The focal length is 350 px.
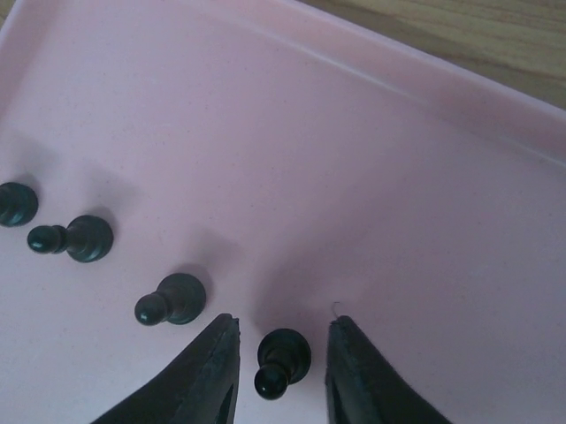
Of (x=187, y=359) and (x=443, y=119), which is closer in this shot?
(x=187, y=359)

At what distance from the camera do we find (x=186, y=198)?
0.112 m

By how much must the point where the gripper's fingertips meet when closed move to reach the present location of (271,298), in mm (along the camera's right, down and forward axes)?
(-5, -7, 10)

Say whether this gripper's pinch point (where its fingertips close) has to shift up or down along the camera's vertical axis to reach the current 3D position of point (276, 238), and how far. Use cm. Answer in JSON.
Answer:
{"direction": "up", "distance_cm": 2.5}

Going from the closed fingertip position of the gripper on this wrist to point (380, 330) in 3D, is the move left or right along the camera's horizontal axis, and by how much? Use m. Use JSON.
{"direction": "right", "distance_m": 0.027}

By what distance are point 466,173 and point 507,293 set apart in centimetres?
3.5

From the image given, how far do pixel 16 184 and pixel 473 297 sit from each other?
0.151 metres

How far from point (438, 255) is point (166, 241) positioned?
0.273ft

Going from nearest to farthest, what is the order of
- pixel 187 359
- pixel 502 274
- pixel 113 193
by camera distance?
pixel 187 359, pixel 502 274, pixel 113 193

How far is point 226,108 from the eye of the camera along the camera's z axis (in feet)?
0.366

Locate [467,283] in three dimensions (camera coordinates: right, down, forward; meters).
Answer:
(0.052, 0.020, 0.097)

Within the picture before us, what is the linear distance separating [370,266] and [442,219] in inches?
0.96

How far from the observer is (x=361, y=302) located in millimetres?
101

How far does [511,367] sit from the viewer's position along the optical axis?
93 millimetres

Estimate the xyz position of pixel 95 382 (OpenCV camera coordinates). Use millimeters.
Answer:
(-62, 57, 113)

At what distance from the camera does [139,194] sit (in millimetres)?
115

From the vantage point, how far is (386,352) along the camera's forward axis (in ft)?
0.324

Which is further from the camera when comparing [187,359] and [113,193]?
[113,193]

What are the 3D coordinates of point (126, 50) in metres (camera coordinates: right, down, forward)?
(-0.054, -0.056, 0.119)

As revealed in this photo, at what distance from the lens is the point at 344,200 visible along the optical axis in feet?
0.340

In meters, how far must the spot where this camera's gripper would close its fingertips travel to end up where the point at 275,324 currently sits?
0.010

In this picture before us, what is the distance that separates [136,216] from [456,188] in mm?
100

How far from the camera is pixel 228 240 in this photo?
4.28 inches

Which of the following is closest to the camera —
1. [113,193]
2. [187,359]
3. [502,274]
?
[187,359]

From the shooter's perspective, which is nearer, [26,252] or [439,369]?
[439,369]

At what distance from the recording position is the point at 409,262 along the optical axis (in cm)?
9.9

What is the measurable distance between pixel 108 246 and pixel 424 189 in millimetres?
101
